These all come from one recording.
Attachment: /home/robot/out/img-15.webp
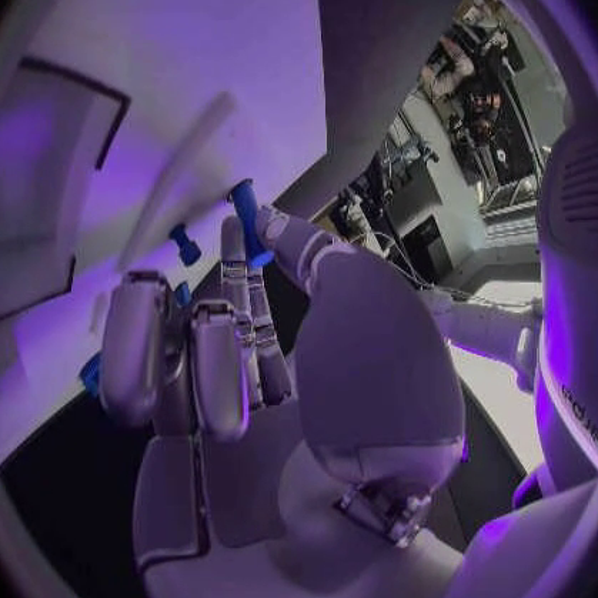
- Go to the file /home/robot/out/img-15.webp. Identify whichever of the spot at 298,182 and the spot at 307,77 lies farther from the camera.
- the spot at 298,182
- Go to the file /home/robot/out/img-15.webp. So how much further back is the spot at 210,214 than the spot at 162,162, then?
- 6.7 centimeters
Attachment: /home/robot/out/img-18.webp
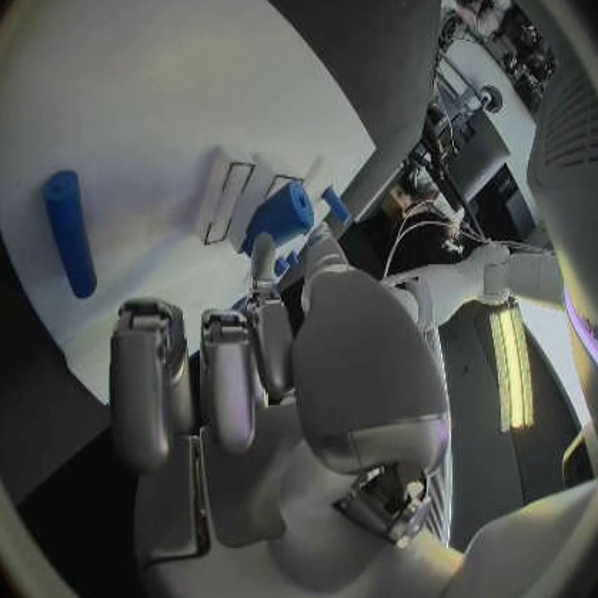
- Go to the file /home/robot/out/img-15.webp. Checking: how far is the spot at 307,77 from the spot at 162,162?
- 8.5 centimeters
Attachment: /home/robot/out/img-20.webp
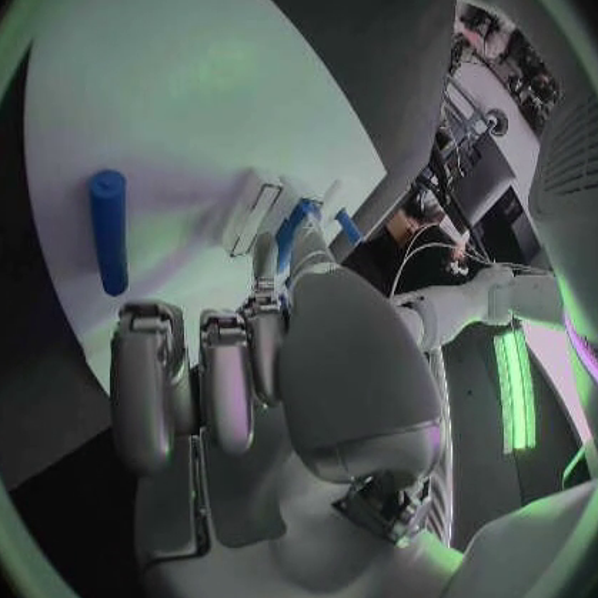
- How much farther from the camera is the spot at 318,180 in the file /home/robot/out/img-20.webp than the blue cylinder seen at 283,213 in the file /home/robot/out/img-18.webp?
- 4.6 centimeters
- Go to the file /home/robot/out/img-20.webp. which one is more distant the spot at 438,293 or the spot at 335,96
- the spot at 438,293
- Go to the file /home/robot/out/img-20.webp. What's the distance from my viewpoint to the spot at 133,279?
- 9.2 centimeters
